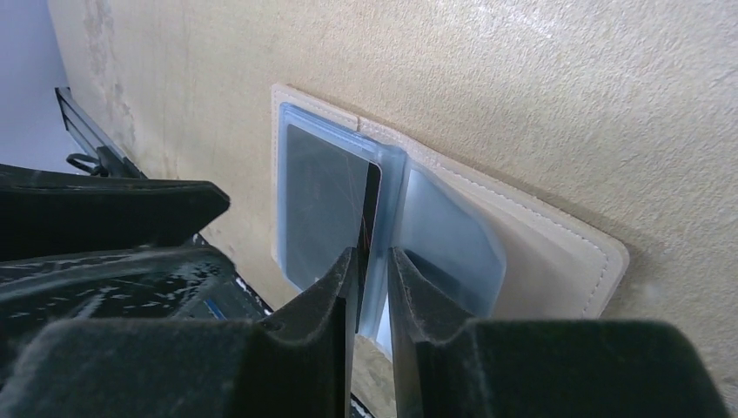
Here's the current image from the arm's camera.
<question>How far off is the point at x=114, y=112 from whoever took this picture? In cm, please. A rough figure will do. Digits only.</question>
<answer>40</answer>
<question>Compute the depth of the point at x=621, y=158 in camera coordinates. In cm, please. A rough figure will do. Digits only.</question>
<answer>9</answer>
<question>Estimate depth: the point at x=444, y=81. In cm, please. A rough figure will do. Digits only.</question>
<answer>12</answer>
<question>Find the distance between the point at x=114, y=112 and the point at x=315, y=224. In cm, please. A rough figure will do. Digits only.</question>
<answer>35</answer>
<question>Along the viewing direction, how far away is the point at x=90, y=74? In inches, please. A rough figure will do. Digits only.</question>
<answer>16</answer>
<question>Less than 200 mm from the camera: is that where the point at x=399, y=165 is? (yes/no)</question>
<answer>yes</answer>
